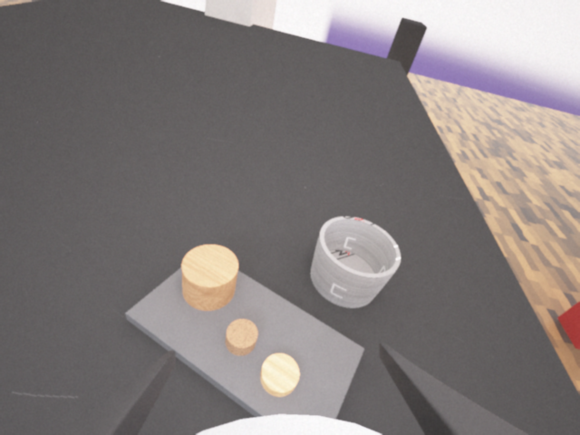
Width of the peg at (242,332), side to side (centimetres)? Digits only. 2.3
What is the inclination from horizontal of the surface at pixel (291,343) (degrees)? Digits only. 0
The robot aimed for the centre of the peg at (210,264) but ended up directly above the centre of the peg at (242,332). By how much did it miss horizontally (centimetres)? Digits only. 5.4
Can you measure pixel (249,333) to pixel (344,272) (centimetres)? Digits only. 8.9
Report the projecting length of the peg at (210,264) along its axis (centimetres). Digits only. 3.1
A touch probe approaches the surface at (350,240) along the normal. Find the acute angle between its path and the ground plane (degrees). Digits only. 5
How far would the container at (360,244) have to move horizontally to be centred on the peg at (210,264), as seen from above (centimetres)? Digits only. 13.1
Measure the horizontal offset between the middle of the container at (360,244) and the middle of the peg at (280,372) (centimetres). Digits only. 12.3
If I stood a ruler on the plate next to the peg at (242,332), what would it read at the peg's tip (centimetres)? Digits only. 1.2
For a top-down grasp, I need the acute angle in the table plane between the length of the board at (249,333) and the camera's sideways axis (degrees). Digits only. 30
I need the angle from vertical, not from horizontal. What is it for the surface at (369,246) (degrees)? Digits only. 4
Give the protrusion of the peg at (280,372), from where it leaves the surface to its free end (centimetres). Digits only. 0.7
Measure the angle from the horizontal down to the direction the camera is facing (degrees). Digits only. 40
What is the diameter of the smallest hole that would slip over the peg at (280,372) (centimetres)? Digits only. 2.6
